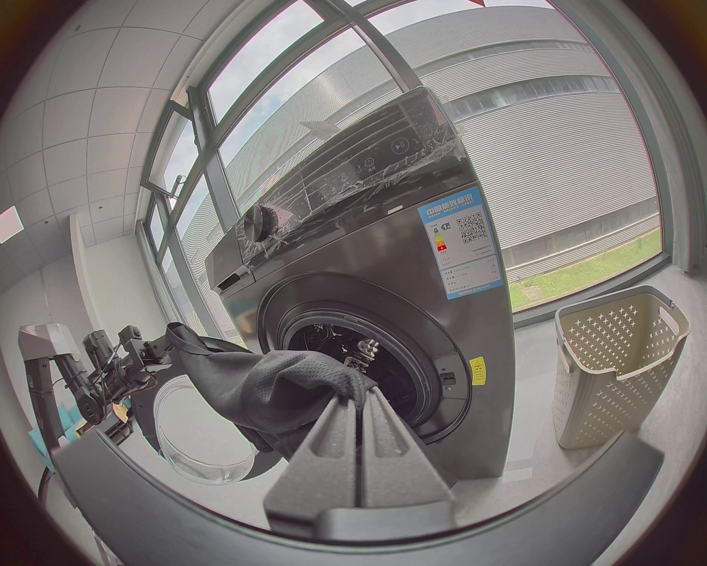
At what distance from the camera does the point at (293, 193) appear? 24.1 centimetres
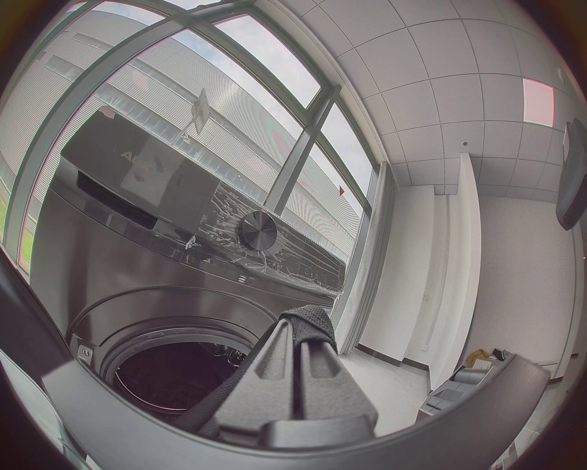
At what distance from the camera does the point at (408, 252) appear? 208.1 centimetres
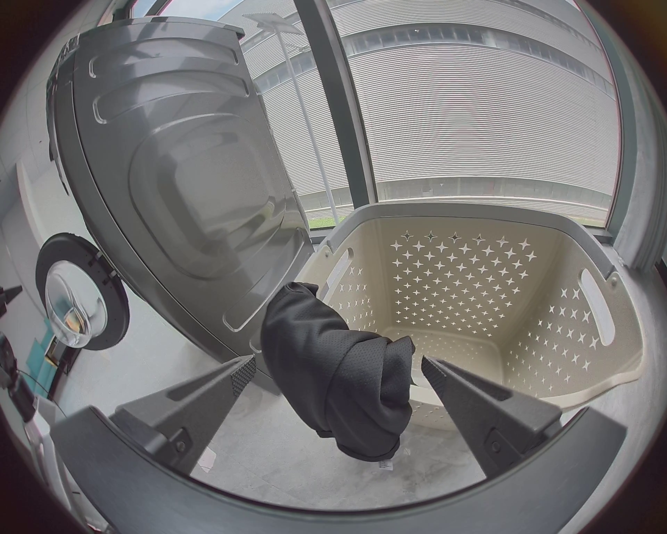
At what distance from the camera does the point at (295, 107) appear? 54.7 centimetres
